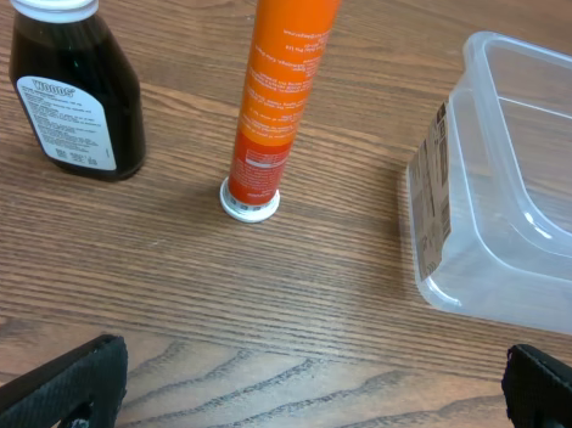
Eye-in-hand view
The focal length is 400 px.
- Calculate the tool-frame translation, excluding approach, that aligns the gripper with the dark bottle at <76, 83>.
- left 9.6 cm, up 5.2 cm
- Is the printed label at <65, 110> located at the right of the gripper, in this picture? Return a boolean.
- false
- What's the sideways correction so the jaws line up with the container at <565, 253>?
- right 9.4 cm
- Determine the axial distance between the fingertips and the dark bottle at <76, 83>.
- roughly 9.6 cm
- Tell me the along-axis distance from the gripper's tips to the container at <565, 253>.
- roughly 5.4 cm
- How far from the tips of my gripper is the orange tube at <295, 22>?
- roughly 10.4 cm
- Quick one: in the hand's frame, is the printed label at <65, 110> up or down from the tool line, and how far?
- up 4.0 cm
